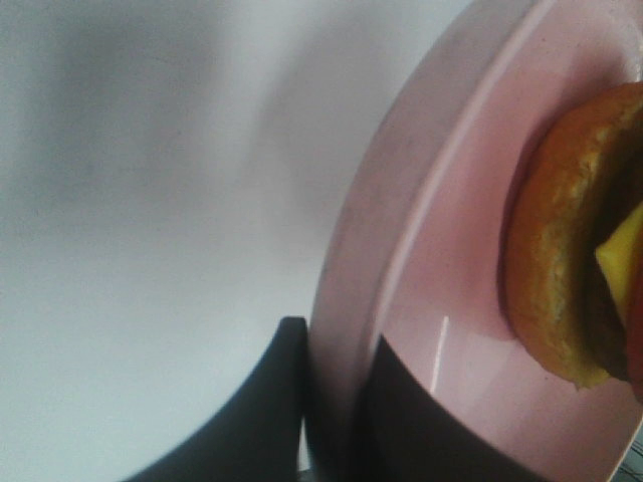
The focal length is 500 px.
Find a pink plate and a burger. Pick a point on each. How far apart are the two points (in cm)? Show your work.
Pink plate: at (442, 301), depth ≈ 14.9 cm
Burger: at (573, 241), depth ≈ 14.9 cm
Offset across the image ≈ 4.2 cm
Depth offset = 14.9 − 14.9 = 0.0 cm
Straight-line distance = √(offset across the image² + depth offset²) = √(4.2² + 0.0²) = 4.2 cm
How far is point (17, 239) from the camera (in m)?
0.149
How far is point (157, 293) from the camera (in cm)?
18.0
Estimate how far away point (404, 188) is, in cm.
8.9
